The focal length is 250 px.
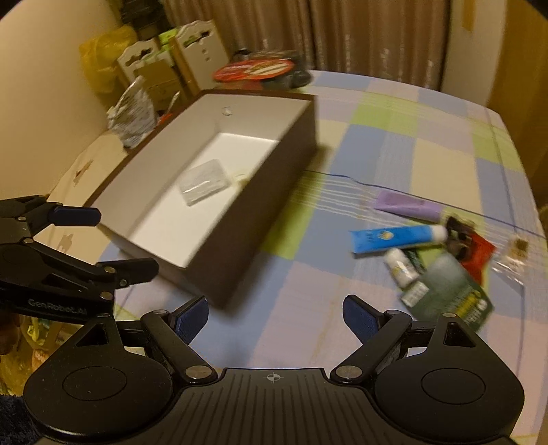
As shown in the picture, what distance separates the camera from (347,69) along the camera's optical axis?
1327 millimetres

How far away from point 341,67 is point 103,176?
153.3 cm

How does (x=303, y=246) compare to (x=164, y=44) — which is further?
(x=164, y=44)

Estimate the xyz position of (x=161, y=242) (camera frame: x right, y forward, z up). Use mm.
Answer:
(-183, 394, -10)

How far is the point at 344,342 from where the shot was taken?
10.64 inches

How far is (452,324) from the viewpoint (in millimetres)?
73

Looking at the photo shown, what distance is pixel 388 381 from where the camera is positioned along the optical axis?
0.050 metres

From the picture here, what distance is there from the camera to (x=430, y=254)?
0.310 metres

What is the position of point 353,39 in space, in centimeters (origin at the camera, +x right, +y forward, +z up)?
(48.9, 114.3, 118.0)

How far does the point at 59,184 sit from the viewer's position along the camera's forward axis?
1132 millimetres

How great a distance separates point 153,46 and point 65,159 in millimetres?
893

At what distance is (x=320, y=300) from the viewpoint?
0.304 metres

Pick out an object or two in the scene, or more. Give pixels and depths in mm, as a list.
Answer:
- blue tube (397, 237): 312 mm

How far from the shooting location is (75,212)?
0.184 meters

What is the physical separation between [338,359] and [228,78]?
0.604 metres

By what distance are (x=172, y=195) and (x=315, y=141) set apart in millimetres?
279

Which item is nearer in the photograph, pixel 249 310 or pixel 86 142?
pixel 249 310

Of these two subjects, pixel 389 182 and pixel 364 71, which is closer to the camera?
pixel 389 182
